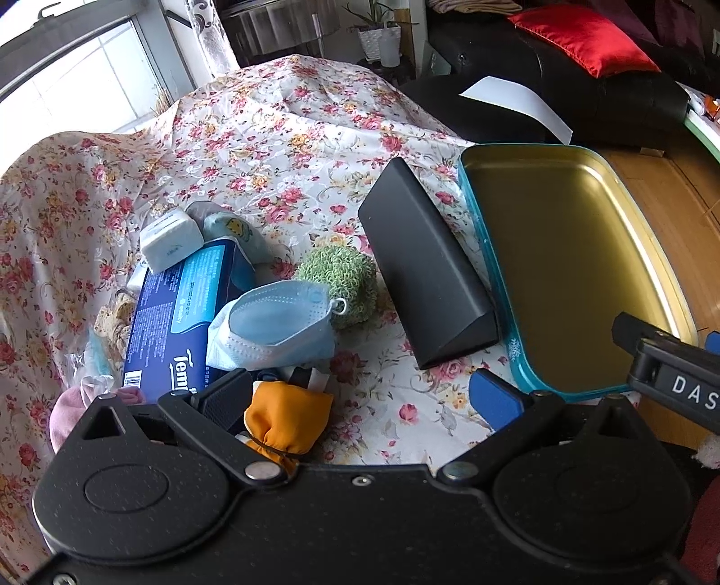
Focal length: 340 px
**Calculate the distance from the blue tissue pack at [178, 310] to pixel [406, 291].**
The distance from the blue tissue pack at [178, 310] to pixel [406, 291] is 165 millimetres.

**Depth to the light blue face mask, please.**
The camera sees the light blue face mask at a depth of 182 millimetres.

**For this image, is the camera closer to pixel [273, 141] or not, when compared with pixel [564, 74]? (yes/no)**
Yes.

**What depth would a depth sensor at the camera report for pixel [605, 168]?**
The distance between the lens and pixel [605, 168] is 308 millimetres.

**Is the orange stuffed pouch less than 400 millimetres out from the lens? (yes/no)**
Yes.

